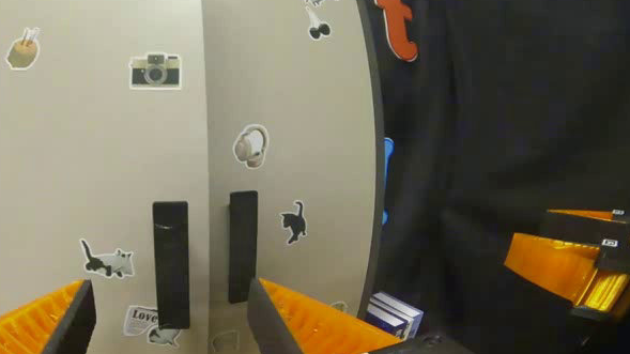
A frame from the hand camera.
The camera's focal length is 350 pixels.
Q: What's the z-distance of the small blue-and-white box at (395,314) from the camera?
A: 60.5 cm
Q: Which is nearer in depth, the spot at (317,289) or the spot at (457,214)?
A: The spot at (317,289)
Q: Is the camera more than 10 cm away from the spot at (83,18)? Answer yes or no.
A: Yes
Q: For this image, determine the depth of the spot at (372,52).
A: 45.4 cm
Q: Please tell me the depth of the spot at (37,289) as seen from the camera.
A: 21.1 cm
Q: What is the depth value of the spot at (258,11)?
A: 35.7 cm
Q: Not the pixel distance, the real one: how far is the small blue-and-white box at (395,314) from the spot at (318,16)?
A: 58.3 cm
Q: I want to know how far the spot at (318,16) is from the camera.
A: 40.4 cm
